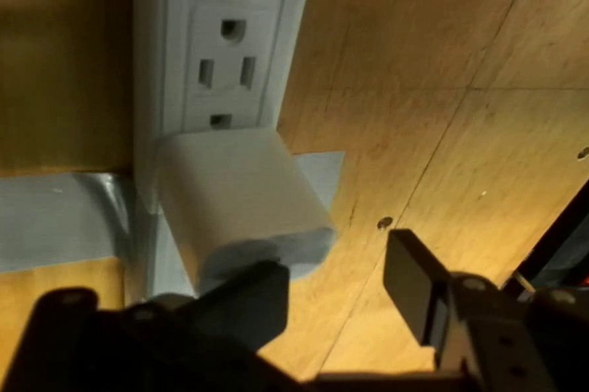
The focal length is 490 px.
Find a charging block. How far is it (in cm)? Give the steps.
Location: (238, 186)
Edge pixels: (166, 219), (316, 192)
Apparent span = √((316 - 166)² + (219 - 192)²) = 152 px
Physical span ≈ 4.5 cm
Distance = focal length × physical span / apparent span = 490 × 4.5 / 152 = 14.5 cm
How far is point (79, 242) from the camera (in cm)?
20.2
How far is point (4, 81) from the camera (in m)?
0.148
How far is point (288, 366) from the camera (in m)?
0.088
